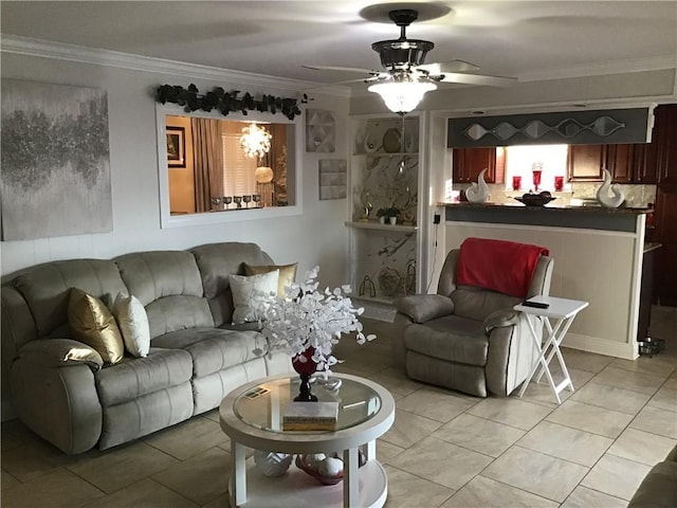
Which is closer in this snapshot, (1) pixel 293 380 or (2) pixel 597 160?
(1) pixel 293 380

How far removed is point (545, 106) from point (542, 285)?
5.39 feet

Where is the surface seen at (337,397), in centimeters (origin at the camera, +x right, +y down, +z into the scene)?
(0, 73, 303)

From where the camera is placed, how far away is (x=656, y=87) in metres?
4.50

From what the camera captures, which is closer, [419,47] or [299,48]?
[419,47]

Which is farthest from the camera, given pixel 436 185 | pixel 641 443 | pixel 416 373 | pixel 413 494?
pixel 436 185

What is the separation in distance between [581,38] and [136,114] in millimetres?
3092

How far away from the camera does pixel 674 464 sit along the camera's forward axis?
2367mm

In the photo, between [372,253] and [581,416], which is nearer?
[581,416]

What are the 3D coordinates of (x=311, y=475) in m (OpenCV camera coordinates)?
(-0.13, 1.08, 2.90)

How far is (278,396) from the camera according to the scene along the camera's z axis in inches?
120

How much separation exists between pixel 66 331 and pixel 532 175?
5.54m

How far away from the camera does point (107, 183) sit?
423cm

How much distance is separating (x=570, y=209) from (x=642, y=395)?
1672mm

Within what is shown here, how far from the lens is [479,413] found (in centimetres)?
394

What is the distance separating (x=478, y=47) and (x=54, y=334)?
3.24m

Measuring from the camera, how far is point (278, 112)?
5.46m

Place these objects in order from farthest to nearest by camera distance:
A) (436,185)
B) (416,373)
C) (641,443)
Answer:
(436,185), (416,373), (641,443)

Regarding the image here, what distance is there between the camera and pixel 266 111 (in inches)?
210

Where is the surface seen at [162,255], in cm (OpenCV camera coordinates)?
(-131, 1, 443)

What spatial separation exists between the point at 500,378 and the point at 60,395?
9.05ft

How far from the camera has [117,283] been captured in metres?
4.02

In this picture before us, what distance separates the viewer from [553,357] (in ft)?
16.4
